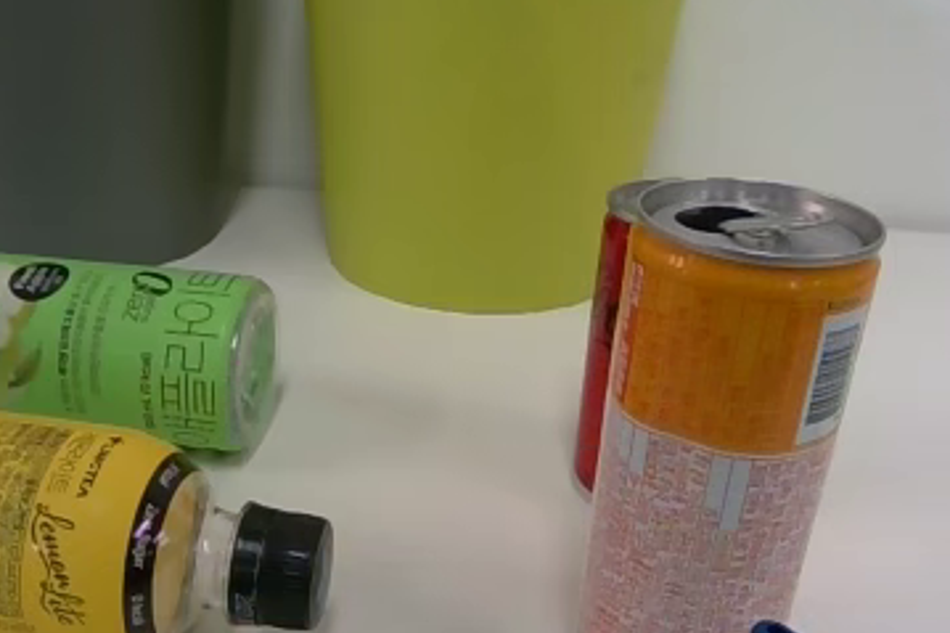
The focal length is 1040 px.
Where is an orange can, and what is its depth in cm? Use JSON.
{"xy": [736, 345], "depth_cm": 21.3}
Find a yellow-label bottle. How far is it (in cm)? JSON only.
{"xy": [51, 538], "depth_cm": 25.2}
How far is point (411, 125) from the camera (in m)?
0.46
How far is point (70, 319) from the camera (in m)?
0.36
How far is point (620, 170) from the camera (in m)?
0.49
